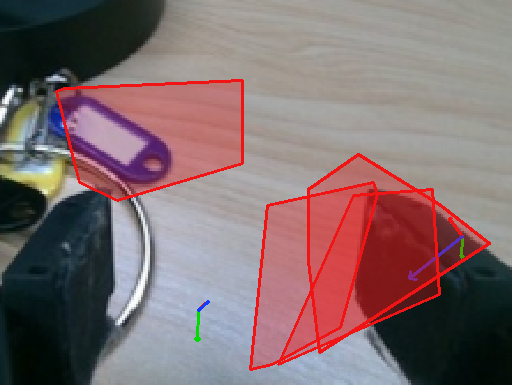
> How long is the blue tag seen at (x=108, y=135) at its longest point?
48mm
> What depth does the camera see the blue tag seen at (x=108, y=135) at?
174mm
